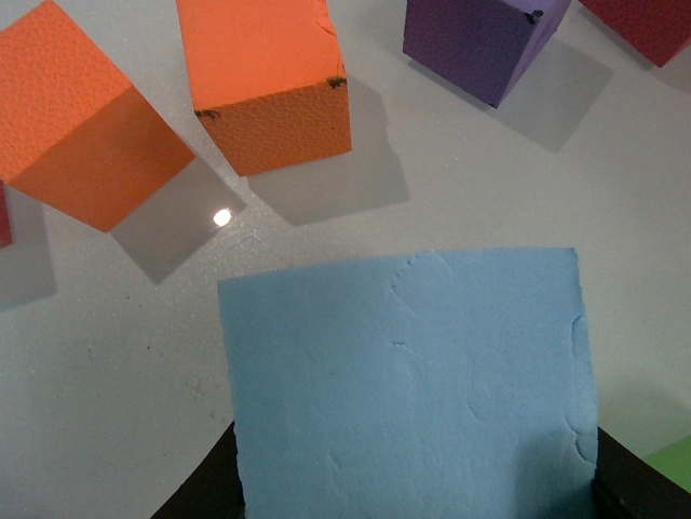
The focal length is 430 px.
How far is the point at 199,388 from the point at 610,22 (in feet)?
0.919

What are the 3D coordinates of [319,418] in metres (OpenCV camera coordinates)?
(-0.004, 0.023, 0.064)

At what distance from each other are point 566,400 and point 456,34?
0.179m

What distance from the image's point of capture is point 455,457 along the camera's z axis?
64mm

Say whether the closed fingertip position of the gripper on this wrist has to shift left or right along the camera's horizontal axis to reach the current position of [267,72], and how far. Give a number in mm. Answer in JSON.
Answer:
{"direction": "left", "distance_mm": 38}

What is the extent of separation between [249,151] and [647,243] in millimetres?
192

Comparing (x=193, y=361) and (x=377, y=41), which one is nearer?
(x=193, y=361)

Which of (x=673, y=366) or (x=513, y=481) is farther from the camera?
(x=673, y=366)

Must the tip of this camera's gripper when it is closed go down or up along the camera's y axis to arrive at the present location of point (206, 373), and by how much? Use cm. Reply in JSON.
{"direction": "down", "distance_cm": 2.9}

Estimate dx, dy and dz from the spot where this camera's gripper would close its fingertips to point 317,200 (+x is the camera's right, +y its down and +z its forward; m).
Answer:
(-0.023, -0.054, 0.115)

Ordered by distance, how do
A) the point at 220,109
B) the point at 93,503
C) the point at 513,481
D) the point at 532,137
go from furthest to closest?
1. the point at 532,137
2. the point at 93,503
3. the point at 220,109
4. the point at 513,481

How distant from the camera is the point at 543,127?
0.220 metres

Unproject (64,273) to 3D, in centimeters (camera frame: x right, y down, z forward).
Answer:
(-14.1, 0.4, 21.4)

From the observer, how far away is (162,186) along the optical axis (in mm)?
221

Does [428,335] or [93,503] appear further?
[93,503]

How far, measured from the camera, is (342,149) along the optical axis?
21.6cm

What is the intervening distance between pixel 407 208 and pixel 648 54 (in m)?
0.151

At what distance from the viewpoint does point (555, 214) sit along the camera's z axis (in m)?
0.210

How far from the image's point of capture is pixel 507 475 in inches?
2.53

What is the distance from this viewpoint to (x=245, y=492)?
0.064 m

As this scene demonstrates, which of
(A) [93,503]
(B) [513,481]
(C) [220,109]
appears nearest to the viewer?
(B) [513,481]

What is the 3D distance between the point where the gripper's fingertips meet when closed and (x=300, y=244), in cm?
11.9

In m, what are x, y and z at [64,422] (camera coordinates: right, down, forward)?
(-0.130, 0.072, 0.198)

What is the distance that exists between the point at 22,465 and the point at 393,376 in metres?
0.214

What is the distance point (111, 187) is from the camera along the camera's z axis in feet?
0.635

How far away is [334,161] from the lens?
0.724 feet

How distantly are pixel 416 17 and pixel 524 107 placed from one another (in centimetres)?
7.2
